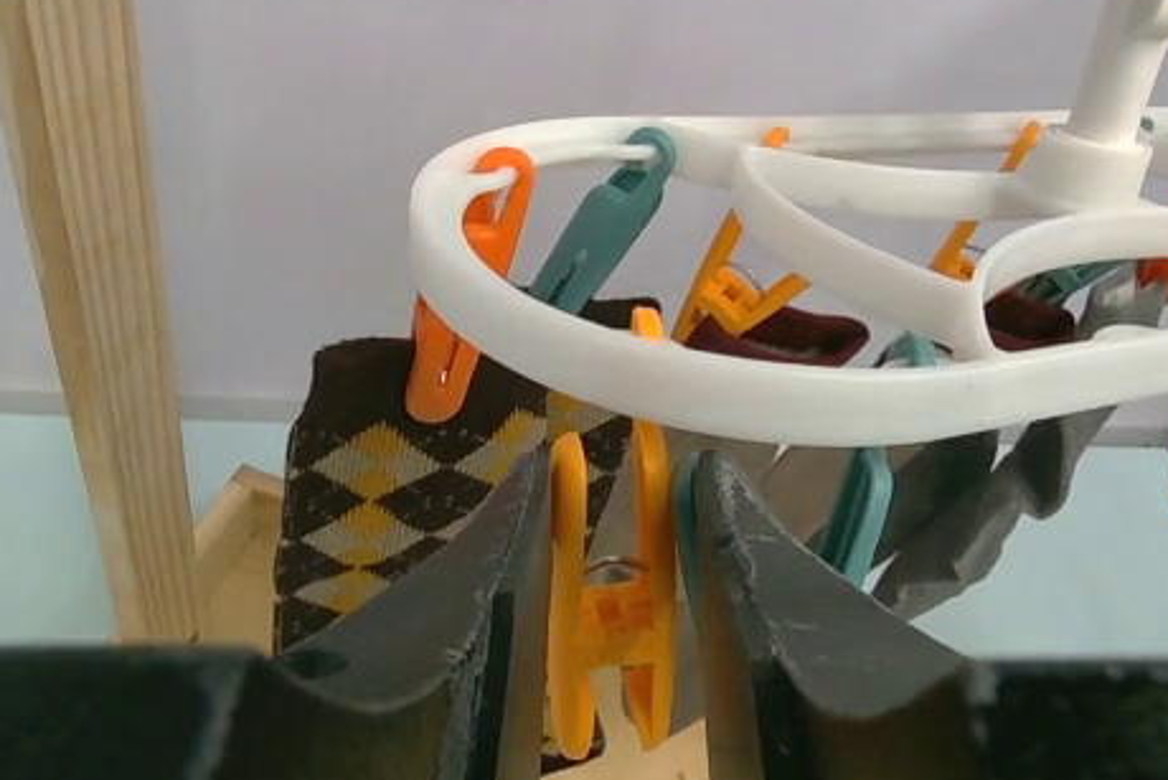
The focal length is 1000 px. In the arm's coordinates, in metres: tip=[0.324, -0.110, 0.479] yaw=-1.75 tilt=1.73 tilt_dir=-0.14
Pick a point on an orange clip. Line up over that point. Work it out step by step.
Orange clip: at (613, 618)
Spot straight below the gripper: (626, 476)
Offset right in the image: about 0.001 m
Offset up in the image: about -0.013 m
Image right, in the arm's axes = (cos(yaw), sin(yaw)) = (cos(-1.75), sin(-1.75)) = (-0.178, -0.984)
Image up, in the arm's axes = (-sin(yaw), cos(yaw)) = (0.984, -0.178)
Move = offset right * image right + offset up * image up = 0.001 * (-0.178, -0.984) + (-0.013) * (0.984, -0.178) = (-0.013, 0.001) m
Target = tip + move = (0.324, -0.110) + (-0.013, 0.001) = (0.311, -0.109) m
Distance to move = sqrt((-0.013)^2 + 0.001^2) = 0.013 m
Lined up already (within 0.02 m)? 0.013 < 0.02, so yes
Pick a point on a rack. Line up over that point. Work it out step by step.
Rack: at (72, 199)
Spot straight below the gripper: (626, 476)
Offset right in the image: about -0.163 m
Offset up in the image: about 0.176 m
Image right, in the arm's axes = (cos(yaw), sin(yaw)) = (cos(-1.75), sin(-1.75)) = (-0.178, -0.984)
Image up, in the arm's axes = (-sin(yaw), cos(yaw)) = (0.984, -0.178)
Move = offset right * image right + offset up * image up = -0.163 * (-0.178, -0.984) + 0.176 * (0.984, -0.178) = (0.202, 0.129) m
Target = tip + move = (0.324, -0.110) + (0.202, 0.129) = (0.526, 0.019) m
Distance to move = sqrt(0.202^2 + 0.129^2) = 0.240 m
Lined up already (within 0.02 m)? 0.240 >= 0.02, so no
